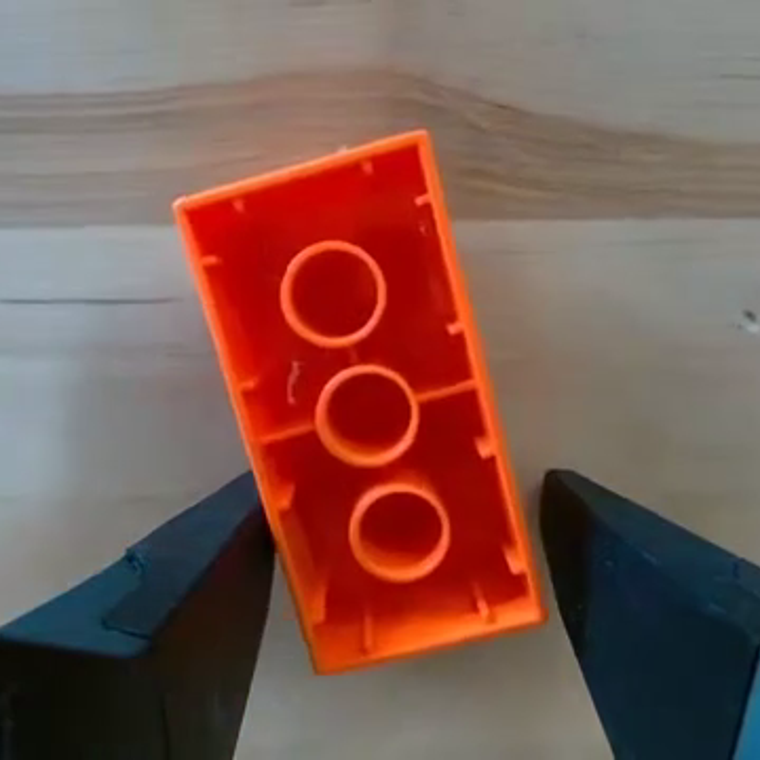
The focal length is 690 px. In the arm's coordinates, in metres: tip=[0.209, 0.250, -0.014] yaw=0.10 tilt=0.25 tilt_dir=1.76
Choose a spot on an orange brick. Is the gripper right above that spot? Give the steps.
Orange brick: pixel (366, 454)
Spot straight below the gripper: (422, 505)
Offset right in the picture ≈ -0.009 m
Offset up in the picture ≈ 0.013 m
Picture right, in the arm's axes = (cos(yaw), sin(yaw)) = (cos(0.10), sin(0.10)) = (0.995, 0.100)
Picture up, in the arm's axes = (-sin(yaw), cos(yaw)) = (-0.100, 0.995)
Move = offset right × picture right + offset up × picture up = -0.009 × (0.995, 0.100) + 0.013 × (-0.100, 0.995) = (-0.010, 0.012) m
Goal = tip + move = (0.209, 0.250) + (-0.010, 0.012) = (0.199, 0.262) m
Length of the move = √((-0.010)² + 0.012²) = 0.016 m
Lined up (within 0.02 m)? 0.016 < 0.02, so yes
